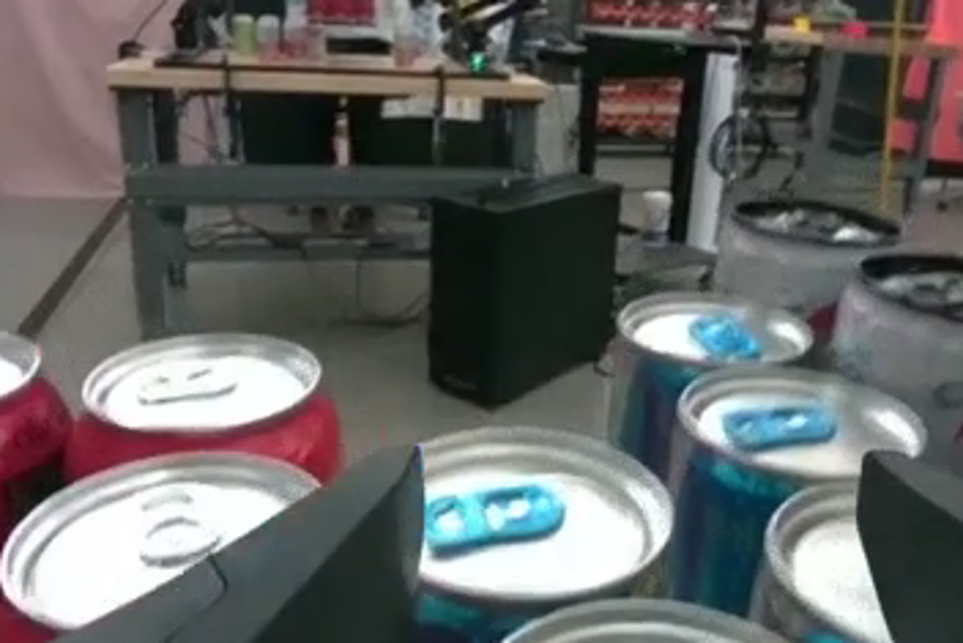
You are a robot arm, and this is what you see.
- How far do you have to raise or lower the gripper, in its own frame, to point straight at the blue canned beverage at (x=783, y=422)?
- Go 2.9 centimeters down.
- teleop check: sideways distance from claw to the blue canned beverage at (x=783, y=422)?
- 3.7 centimeters right, approximately.
